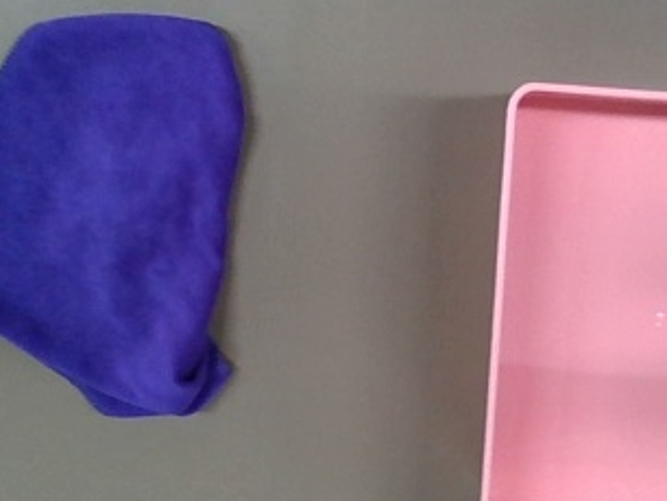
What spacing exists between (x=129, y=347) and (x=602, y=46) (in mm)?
382

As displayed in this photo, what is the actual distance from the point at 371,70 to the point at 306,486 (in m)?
0.306

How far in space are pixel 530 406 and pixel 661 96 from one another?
0.248 metres

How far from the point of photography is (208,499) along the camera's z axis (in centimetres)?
64.7

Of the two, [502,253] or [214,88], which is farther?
[214,88]

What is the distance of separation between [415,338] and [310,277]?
8.5 centimetres

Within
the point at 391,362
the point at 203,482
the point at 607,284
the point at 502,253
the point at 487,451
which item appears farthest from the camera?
the point at 203,482

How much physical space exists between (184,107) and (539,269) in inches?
10.25

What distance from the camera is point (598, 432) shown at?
1.930 feet

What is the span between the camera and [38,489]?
66.4 centimetres

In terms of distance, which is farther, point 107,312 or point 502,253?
point 107,312

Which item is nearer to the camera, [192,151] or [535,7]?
[535,7]

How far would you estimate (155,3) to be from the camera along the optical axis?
56.7 cm

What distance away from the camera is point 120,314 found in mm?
612

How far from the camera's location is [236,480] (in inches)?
25.20

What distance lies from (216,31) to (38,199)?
0.170 m

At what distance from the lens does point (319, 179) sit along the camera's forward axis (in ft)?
1.897

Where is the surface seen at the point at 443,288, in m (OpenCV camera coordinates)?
(0.077, 0.027, 0.583)

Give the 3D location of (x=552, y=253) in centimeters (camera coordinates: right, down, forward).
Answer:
(15.0, 0.2, 56.3)

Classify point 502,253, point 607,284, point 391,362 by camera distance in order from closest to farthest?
1. point 502,253
2. point 607,284
3. point 391,362

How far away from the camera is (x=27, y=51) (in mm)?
583

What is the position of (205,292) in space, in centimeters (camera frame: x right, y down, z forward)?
(-8.5, 2.9, 59.7)

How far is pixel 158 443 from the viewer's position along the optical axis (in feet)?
2.104
